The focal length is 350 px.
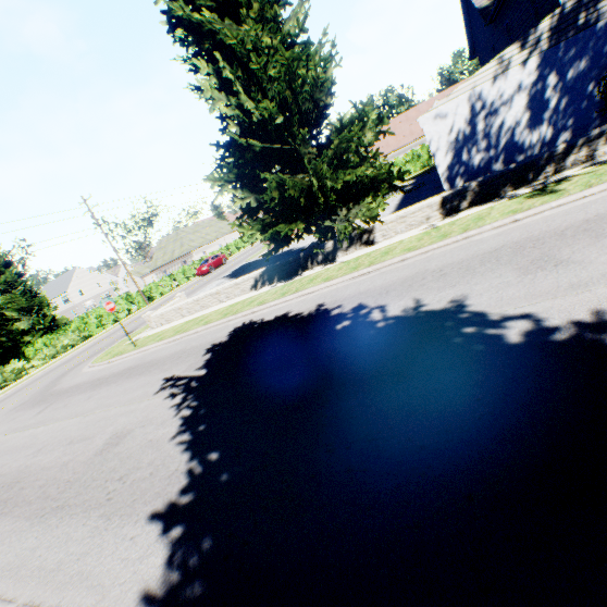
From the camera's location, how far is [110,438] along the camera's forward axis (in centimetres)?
731

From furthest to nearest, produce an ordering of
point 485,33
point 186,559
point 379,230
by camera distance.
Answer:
point 485,33 > point 379,230 > point 186,559

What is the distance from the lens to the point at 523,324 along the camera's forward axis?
14.4 feet

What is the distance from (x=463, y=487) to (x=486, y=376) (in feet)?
4.67

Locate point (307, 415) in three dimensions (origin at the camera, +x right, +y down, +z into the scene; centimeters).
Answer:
(5, 152, 479)

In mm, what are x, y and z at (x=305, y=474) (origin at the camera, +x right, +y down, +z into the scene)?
(20, 1837, 3795)

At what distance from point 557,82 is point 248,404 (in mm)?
14603

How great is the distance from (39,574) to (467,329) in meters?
6.26

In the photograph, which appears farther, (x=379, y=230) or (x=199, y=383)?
(x=379, y=230)

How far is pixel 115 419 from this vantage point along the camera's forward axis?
8.28 metres

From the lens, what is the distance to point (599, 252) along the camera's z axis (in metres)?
5.11

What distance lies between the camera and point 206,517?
154 inches

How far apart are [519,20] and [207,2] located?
13.7 m

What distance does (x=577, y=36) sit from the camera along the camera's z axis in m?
11.0

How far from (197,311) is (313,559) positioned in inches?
586

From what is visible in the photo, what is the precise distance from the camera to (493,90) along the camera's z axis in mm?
12326

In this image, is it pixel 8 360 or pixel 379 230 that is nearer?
pixel 379 230

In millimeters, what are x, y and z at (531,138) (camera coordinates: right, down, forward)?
(8403, -6079, 12549)

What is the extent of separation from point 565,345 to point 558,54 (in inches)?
512

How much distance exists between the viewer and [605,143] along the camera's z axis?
926 cm

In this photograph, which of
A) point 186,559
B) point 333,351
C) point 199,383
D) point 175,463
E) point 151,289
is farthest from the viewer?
point 151,289

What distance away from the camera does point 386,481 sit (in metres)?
3.24

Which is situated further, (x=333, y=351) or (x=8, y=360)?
(x=8, y=360)
